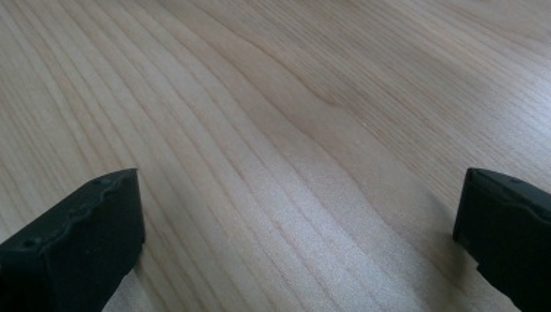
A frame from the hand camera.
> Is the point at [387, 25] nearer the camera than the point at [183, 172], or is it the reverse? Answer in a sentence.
When the point at [387, 25] and the point at [183, 172] are compared by distance to the camera, the closer is the point at [183, 172].
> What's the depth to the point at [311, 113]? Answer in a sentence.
The distance from the camera to the point at [311, 113] comes out to 4.5 inches.
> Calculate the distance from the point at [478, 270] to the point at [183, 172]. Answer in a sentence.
The distance separating the point at [478, 270] and the point at [183, 172] is roughly 3.5 inches.
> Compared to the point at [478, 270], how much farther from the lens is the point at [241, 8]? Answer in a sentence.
Seen from the camera, the point at [241, 8] lies further off than the point at [478, 270] by about 2.3 inches.
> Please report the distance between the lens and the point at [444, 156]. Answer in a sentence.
The depth at the point at [444, 156] is 4.3 inches.
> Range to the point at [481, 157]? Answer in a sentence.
The camera is separated from the point at [481, 157] by 4.2 inches.
